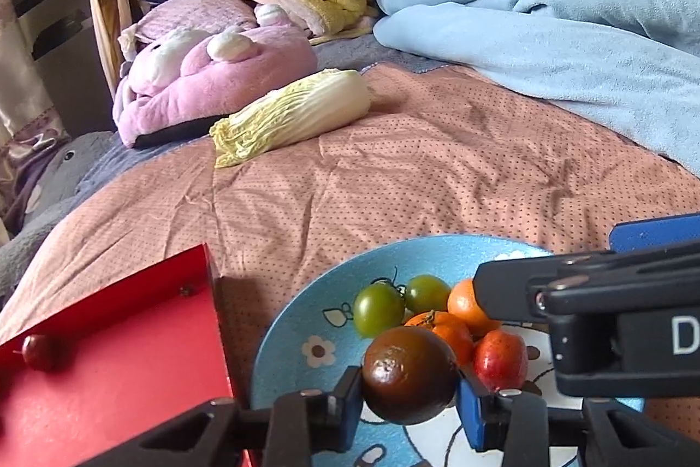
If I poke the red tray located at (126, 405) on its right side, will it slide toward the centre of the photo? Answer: no
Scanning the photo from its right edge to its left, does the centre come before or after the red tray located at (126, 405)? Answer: before
